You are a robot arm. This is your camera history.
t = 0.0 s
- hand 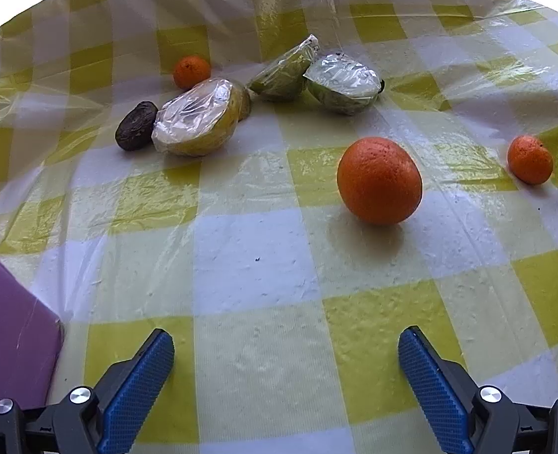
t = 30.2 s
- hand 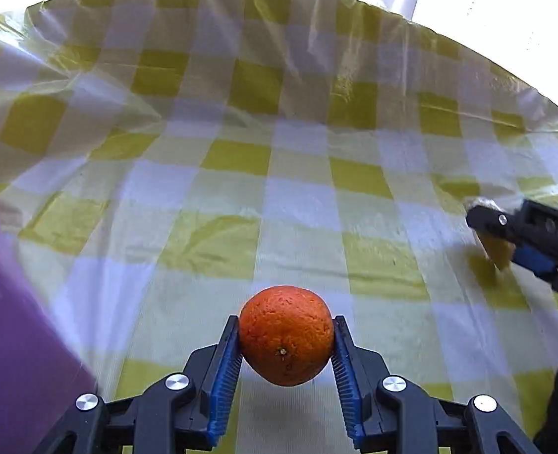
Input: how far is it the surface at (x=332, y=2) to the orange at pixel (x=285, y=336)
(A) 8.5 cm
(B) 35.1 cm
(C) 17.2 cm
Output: B
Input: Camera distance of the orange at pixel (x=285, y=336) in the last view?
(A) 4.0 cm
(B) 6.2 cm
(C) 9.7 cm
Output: C
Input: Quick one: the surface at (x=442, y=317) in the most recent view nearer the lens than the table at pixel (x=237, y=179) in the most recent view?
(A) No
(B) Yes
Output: B
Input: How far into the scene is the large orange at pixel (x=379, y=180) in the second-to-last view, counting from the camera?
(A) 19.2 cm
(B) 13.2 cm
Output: B
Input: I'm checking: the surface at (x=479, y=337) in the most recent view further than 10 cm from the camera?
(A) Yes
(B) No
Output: A
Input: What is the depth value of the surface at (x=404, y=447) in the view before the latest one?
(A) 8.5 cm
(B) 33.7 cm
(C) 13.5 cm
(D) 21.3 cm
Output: A
